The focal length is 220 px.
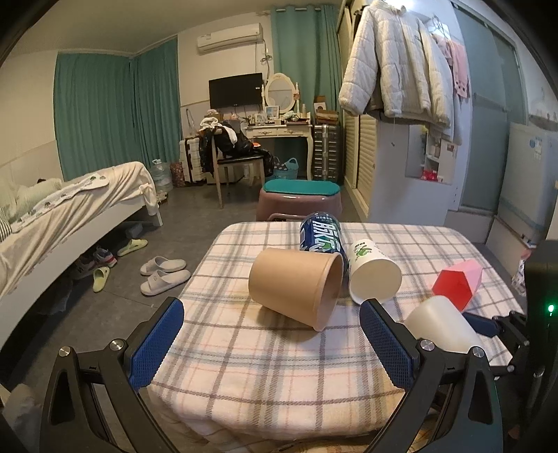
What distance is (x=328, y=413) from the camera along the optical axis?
0.142m

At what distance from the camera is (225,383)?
0.177m

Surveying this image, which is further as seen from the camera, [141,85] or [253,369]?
[141,85]

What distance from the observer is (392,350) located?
7.0 cm

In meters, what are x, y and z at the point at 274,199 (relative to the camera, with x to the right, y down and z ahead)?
(0.015, -0.149, 0.801)

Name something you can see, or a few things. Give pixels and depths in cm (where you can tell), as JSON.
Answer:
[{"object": "purple stool", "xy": [300, 200], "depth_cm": 77.0}, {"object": "bed", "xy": [70, 216]}, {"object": "brown paper cup", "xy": [296, 286], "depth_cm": 20.5}]

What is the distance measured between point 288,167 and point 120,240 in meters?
1.710

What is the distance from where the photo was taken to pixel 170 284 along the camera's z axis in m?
1.016

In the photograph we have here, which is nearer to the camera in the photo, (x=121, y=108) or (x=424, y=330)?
(x=424, y=330)

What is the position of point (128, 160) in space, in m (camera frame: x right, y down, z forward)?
(-2.293, -1.257, 2.727)

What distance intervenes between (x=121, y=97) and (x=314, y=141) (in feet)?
10.037

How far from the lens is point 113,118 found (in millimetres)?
2198

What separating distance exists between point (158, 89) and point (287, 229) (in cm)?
356.2

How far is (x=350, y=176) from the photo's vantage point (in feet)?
6.815

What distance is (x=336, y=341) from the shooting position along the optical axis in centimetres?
21.5

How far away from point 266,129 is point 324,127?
0.639 m

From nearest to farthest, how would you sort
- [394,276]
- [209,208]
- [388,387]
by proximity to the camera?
[388,387]
[394,276]
[209,208]

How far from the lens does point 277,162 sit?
2067mm
